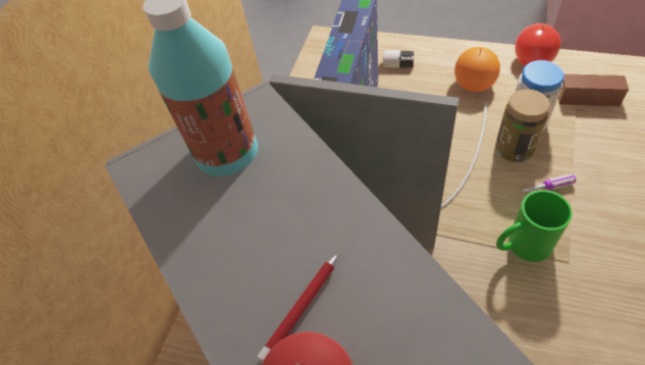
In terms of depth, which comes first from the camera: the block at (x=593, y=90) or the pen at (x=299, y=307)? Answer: the pen
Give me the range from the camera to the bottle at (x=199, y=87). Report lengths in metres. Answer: roughly 0.377 metres
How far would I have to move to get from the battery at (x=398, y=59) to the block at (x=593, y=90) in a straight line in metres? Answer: roughly 0.359 metres
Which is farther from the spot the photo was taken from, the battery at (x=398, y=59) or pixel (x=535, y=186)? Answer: the battery at (x=398, y=59)
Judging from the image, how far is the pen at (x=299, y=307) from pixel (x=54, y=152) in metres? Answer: roughly 0.479 metres
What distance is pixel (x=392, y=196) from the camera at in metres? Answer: roughly 0.640 metres
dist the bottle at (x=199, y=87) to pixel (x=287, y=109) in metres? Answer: roughly 0.142 metres
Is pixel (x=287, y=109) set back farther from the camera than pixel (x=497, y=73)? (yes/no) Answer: no
